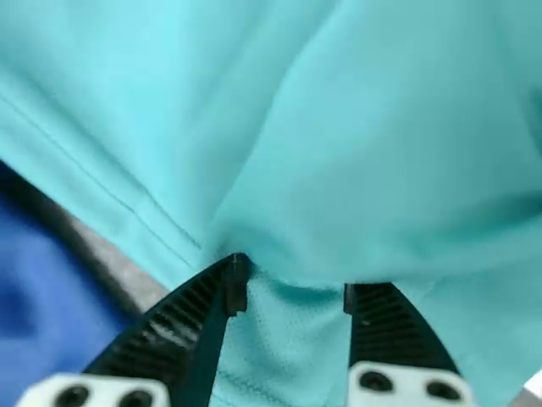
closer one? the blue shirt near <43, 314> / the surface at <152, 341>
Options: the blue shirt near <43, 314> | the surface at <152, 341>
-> the surface at <152, 341>
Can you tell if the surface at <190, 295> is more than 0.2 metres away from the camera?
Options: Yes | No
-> No
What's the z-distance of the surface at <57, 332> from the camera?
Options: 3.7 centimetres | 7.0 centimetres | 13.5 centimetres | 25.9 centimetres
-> 13.5 centimetres
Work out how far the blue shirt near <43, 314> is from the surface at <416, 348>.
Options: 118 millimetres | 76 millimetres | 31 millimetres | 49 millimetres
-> 118 millimetres
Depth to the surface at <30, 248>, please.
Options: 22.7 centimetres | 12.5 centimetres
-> 12.5 centimetres
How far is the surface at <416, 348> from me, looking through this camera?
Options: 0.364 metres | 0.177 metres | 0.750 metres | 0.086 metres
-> 0.086 metres
